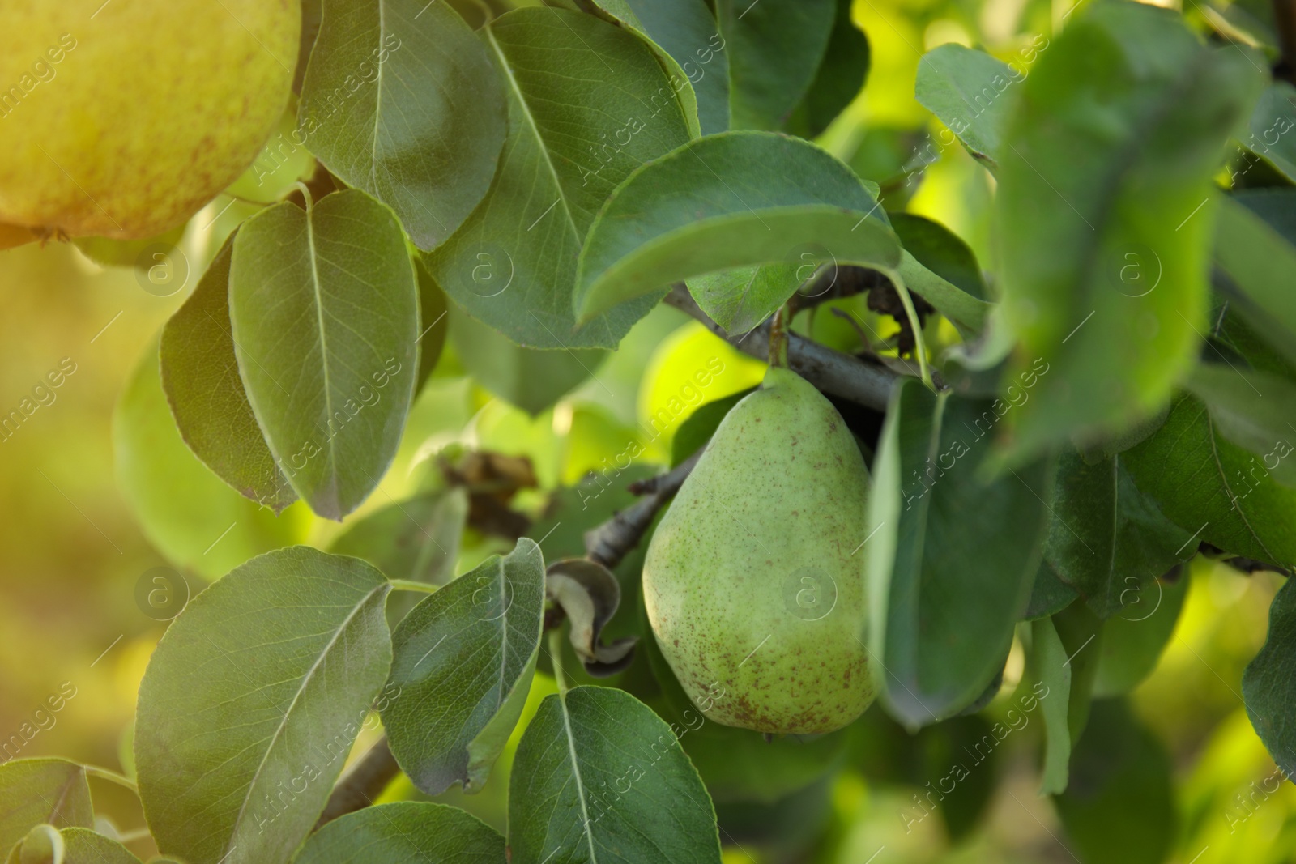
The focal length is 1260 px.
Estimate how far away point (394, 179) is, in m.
0.337
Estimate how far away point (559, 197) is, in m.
0.347
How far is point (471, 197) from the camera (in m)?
0.340
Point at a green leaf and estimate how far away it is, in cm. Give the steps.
Pixel: (946, 552)
Edge pixels: (941, 718), (952, 397)
Size in pixels = √((952 − 941)² + (718 − 397)²) = 321 px
True size ≈ 6.5 cm
Depth = focal length × true size / size in pixels = 1260 × 6.5 / 321 = 25.5 cm
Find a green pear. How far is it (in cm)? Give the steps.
Pixel: (768, 568)
Edge pixels: (760, 731), (775, 368)
Size in pixels = √((775 − 760)² + (731 − 368)²) = 363 px
True size ≈ 9.4 cm
Depth = focal length × true size / size in pixels = 1260 × 9.4 / 363 = 32.6 cm
